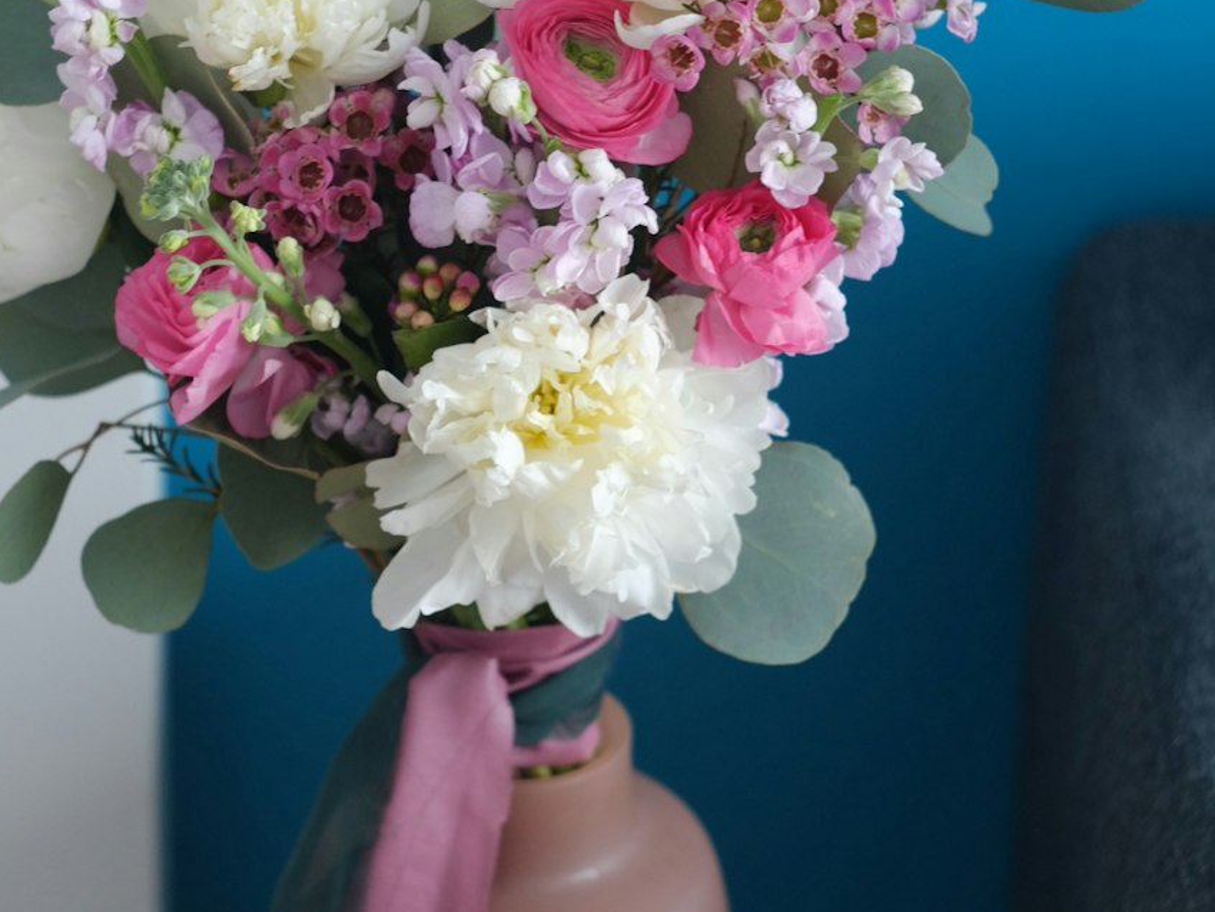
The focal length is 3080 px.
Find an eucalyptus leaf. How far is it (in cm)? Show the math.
Location: (790, 561)
Opposite edges: (746, 660), (836, 461)
Apparent size = sqrt((836 - 746)**2 + (660 - 461)**2) = 218 px
Real size ~ 7.1 cm
Distance = focal length * real size / apparent size = 3080 * 7.1 / 218 = 100.3 cm
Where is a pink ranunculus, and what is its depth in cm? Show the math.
Location: (221, 338)
Opposite edges: (118, 291), (319, 384)
Apparent size = sqrt((319 - 118)**2 + (384 - 291)**2) = 221 px
Real size ~ 6.8 cm
Distance = focal length * real size / apparent size = 3080 * 6.8 / 221 = 94.8 cm
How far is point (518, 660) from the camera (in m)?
1.077
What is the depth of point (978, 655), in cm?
151.0
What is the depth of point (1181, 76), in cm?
138.1
